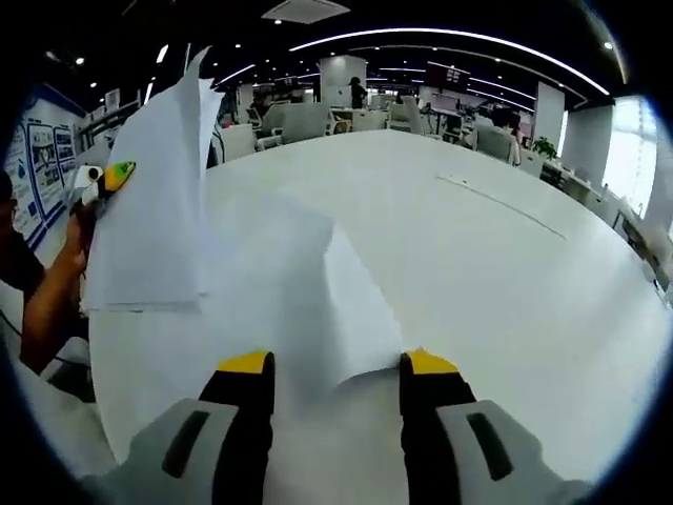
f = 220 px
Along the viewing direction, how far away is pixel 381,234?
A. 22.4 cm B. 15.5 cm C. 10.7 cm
A
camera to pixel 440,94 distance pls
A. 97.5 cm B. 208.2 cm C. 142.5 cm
B
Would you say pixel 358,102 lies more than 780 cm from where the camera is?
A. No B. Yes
A
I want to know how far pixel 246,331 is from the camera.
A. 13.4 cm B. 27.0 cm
A
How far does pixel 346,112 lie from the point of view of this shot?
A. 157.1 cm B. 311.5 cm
B
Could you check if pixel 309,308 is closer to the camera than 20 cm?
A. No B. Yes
B
